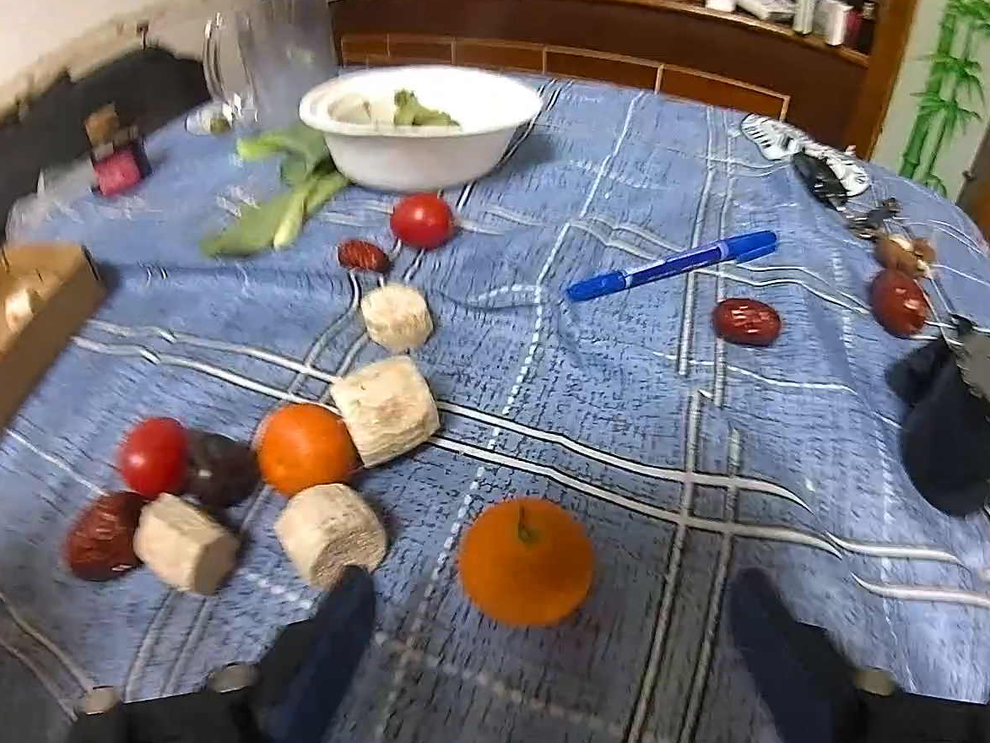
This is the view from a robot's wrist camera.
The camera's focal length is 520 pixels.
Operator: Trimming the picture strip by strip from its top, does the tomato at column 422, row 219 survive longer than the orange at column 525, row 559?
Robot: no
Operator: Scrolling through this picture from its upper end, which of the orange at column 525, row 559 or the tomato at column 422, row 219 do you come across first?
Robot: the tomato
